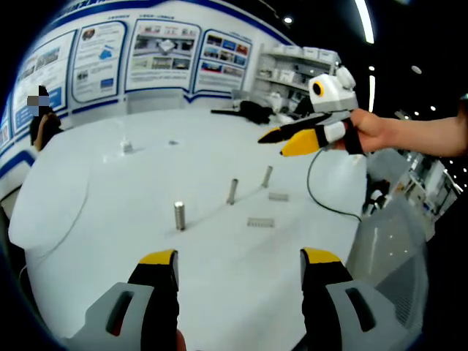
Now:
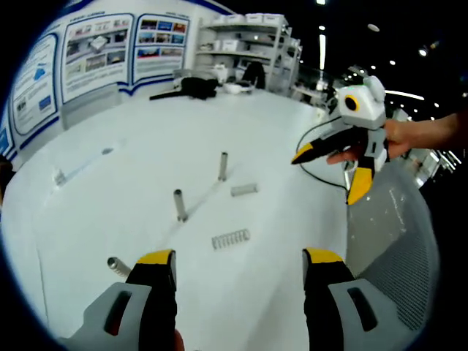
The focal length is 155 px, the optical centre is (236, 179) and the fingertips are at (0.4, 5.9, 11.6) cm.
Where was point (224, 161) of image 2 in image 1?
[268, 172]
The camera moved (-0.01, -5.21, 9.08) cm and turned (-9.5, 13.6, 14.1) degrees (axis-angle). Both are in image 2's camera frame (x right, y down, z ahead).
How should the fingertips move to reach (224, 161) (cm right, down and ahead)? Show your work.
In image 1: (268, 172)
Lens distortion: small
With the camera's turn undone = (268, 172) rotated by (9.5, -13.6, -14.1) degrees = (226, 143)
Shift in y = 143 - 161 = -18 px
Pixels from centre = 143 - 179 = -36 px
Depth = (focal length * move down - pixels from centre * move ahead) / shift = (155 * (-5.21) - (-36) * 9.08) / (-18) = (-807.55 - (-326.88)) / (-18) = -480.67 / (-18) = 26.7 cm
Right of the camera = (x - centre x) * depth / focal length = (224 - 236) * 26.7 / 155 = -2.1 cm
Down from the camera = (y - centre y) * depth / focal length = (161 - 179) * 26.7 / 155 = -3.1 cm
From the fingertips = (right, down, depth) - fingertips = (-2.1, -3.1, 26.7) - (0.4, 5.9, 11.6) = (-2.5, -9.0, 15.1) cm
Would closing now pinch that exact spot? no
